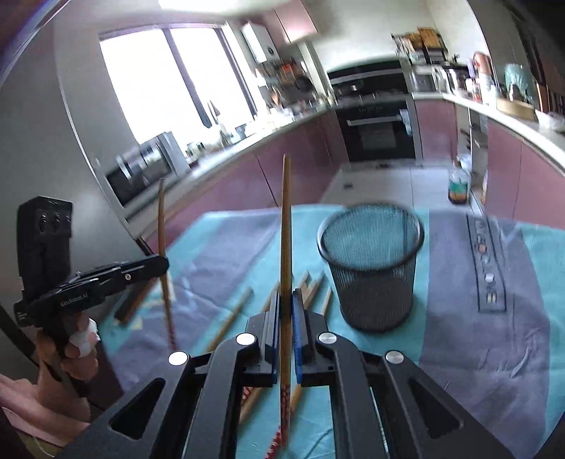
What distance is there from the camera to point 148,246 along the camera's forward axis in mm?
634

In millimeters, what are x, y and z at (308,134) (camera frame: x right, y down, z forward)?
(199, -909, 1617)

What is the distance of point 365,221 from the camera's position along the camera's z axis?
19.4 cm

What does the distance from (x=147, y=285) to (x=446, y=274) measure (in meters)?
0.528

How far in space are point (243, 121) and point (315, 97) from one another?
0.979 meters

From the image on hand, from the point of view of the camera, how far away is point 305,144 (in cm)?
158.4

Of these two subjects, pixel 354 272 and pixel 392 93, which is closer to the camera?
pixel 354 272

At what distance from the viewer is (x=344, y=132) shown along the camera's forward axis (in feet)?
6.635

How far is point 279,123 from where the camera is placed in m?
1.447

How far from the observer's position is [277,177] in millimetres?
1255

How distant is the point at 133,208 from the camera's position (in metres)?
0.736

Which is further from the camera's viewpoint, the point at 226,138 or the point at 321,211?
the point at 226,138

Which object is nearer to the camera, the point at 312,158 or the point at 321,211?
the point at 321,211

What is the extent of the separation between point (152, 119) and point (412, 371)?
5.716 feet

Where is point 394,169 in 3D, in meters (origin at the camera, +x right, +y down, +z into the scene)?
(1.181, -0.808, 2.011)

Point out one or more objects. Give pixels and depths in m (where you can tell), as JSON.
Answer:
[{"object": "teal cloth", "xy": [459, 318], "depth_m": 0.151}, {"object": "black wire-mesh cup", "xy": [371, 268]}]

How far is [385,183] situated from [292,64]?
6.264 ft

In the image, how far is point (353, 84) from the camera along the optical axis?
6.223ft
